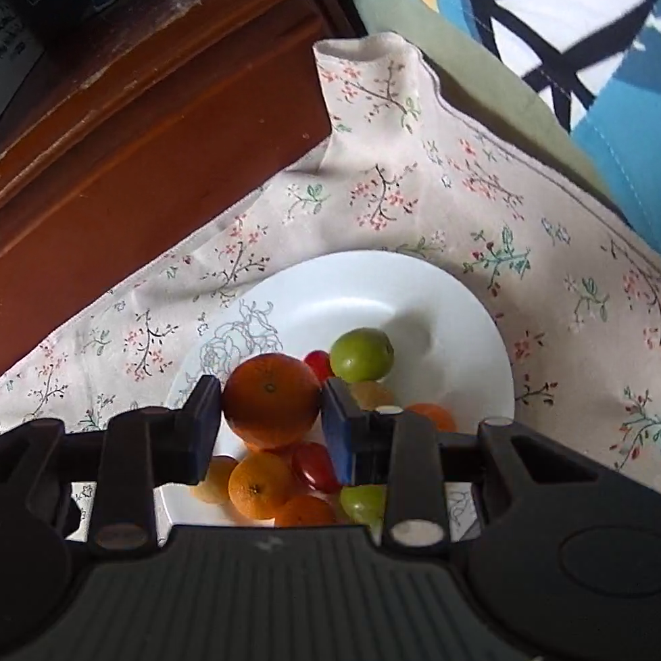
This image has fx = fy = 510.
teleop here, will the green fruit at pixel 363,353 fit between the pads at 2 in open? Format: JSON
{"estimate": true}

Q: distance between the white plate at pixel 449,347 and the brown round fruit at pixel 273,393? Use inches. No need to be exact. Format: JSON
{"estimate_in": 6}

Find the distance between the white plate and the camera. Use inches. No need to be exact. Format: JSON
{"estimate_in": 10}

